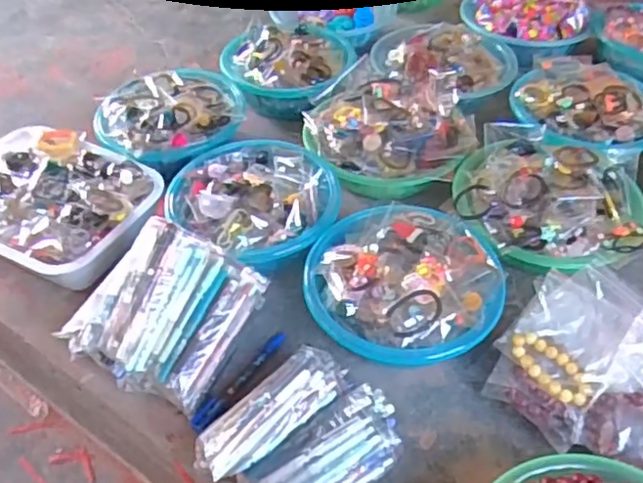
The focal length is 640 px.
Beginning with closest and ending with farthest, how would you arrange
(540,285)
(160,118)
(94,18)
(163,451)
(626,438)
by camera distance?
(626,438), (163,451), (540,285), (160,118), (94,18)

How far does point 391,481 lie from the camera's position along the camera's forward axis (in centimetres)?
65.1

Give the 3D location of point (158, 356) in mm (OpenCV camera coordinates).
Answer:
(-170, 120, 670)

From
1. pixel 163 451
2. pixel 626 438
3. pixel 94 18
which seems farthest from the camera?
pixel 94 18

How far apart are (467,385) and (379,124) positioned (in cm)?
36.9

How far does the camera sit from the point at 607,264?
756 millimetres

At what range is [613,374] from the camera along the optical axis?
669 millimetres

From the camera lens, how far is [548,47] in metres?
1.14

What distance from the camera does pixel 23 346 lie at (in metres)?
0.80

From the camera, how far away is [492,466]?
0.66 metres

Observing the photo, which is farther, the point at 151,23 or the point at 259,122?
the point at 151,23

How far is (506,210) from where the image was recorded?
2.662 feet

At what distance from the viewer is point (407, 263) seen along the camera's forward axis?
75.0 cm

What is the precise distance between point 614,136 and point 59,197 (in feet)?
2.49

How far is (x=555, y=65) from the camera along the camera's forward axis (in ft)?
3.53

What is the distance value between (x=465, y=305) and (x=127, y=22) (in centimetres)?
98.4

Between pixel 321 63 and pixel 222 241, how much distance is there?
18.29 inches

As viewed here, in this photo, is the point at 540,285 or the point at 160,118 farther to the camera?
the point at 160,118

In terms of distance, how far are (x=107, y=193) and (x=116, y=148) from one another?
0.09 meters

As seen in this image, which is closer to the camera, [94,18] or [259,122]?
[259,122]

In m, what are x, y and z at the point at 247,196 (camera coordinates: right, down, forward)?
(-0.094, -0.058, 0.817)

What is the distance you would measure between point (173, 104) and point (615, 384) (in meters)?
0.69

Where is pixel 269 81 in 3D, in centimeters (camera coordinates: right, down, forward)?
(-8.5, -26.0, 104.4)
